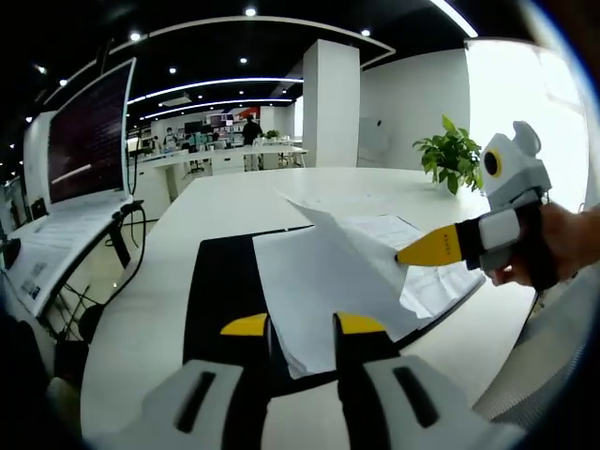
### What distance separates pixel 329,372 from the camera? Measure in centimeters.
About 15.4 cm.

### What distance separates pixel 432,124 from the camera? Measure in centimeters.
About 206.1 cm.

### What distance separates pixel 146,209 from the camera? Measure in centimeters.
About 194.8 cm.

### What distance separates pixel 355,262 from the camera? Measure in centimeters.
About 30.9 cm.

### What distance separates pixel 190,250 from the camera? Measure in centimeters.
About 34.2 cm.

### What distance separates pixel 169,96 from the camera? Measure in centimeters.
About 392.8 cm.

